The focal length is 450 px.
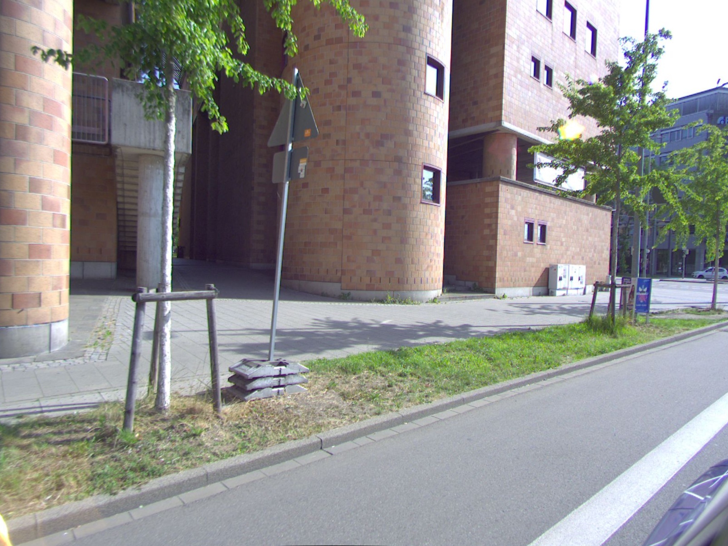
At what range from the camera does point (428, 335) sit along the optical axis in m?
8.45

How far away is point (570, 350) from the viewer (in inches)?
322

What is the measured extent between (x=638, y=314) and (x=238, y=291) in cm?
1077

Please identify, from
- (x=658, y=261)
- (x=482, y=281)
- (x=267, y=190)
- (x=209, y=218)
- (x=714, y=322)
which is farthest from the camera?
(x=658, y=261)

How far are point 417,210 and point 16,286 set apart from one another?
10.9m

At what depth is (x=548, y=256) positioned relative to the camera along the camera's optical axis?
20.6 metres

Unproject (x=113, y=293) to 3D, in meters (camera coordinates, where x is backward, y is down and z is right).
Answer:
(-10.45, 0.47, -5.99)

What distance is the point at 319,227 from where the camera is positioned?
45.6 ft

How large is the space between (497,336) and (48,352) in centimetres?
723

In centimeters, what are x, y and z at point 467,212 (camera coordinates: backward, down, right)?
(-1857, -238, 419)

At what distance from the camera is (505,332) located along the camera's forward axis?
29.2ft

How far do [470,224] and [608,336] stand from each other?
935cm

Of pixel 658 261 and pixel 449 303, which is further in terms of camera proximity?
pixel 658 261

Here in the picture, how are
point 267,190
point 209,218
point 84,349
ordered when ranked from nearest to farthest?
point 84,349
point 267,190
point 209,218

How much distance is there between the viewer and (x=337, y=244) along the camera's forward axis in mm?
13726

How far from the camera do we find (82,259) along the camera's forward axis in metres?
12.8

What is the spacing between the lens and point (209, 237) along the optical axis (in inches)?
1197

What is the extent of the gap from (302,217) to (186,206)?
1352 inches

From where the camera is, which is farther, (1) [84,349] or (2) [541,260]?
(2) [541,260]

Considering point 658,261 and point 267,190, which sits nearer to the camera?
point 267,190

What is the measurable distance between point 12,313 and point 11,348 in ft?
1.34

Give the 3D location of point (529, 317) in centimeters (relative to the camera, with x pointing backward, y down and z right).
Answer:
(-1185, 110, 421)

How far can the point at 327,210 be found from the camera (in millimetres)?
13782
